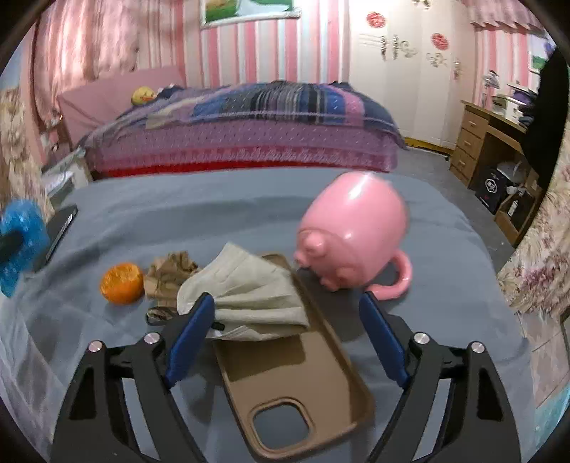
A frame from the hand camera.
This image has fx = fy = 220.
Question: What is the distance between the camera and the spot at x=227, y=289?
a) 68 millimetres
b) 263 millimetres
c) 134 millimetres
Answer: c

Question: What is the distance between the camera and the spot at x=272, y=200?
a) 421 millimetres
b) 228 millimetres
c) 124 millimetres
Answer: b

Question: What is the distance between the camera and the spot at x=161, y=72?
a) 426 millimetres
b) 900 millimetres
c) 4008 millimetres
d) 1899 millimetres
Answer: d

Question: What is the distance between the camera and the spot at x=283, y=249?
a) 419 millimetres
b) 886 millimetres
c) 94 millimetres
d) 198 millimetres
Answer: d

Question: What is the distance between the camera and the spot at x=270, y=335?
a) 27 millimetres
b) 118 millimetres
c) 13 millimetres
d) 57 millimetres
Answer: b

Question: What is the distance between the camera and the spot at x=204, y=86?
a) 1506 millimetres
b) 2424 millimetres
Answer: b

